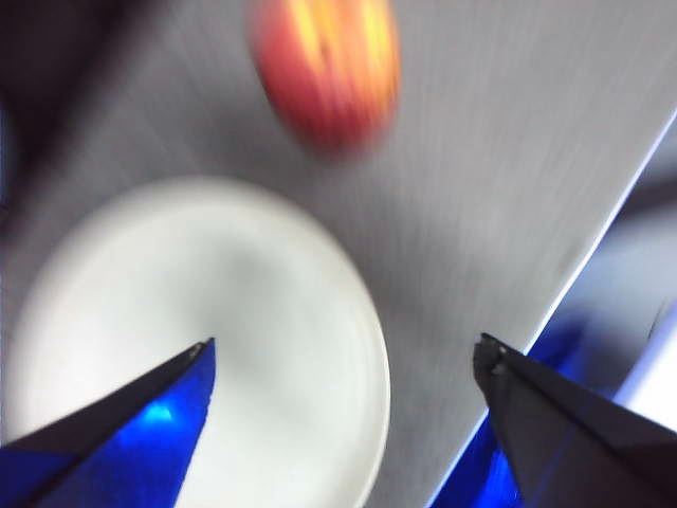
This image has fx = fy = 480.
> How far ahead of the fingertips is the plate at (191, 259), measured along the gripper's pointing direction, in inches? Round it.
approximately 6 in
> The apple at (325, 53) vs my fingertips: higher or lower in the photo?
higher
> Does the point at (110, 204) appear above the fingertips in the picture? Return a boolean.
true
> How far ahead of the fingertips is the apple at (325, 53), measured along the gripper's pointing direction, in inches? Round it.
approximately 5 in
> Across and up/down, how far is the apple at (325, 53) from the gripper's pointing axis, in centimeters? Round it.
1 cm left, 8 cm up
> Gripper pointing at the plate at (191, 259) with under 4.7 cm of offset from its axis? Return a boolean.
false
